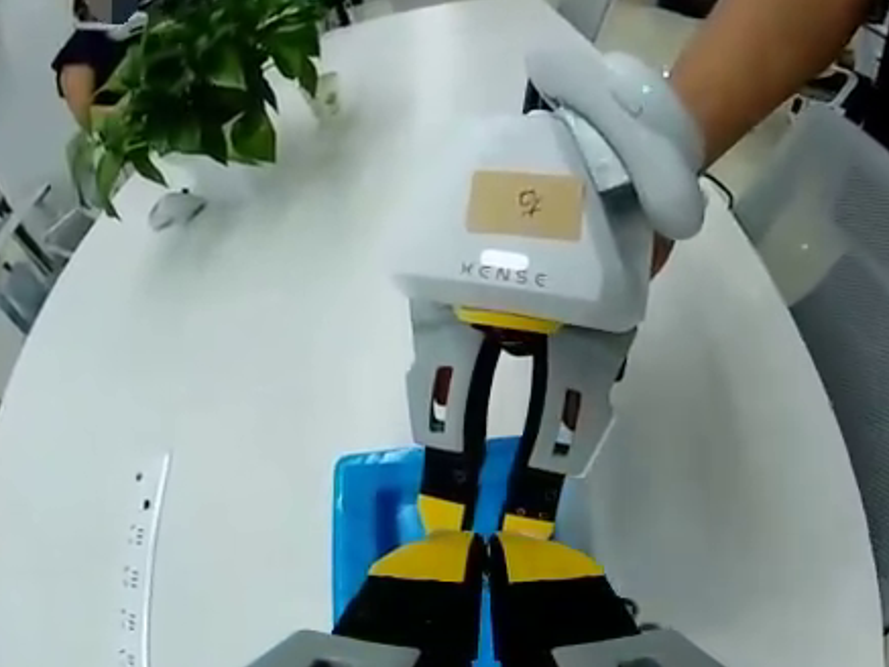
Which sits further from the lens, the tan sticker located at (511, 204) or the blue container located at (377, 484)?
The blue container.
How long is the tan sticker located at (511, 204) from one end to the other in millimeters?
26 millimetres.
